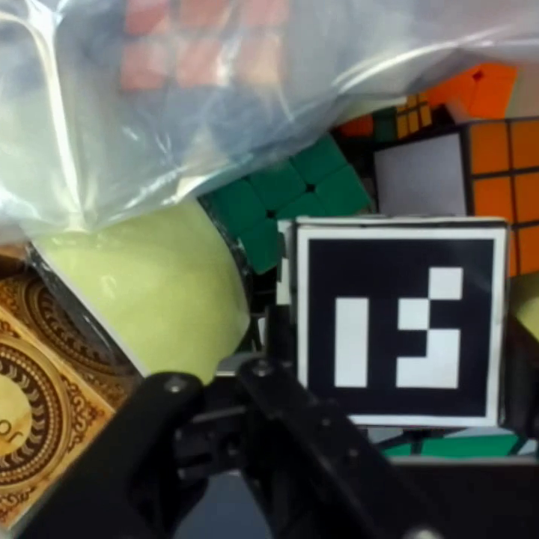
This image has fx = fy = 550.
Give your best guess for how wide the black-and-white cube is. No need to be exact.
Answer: 54 mm
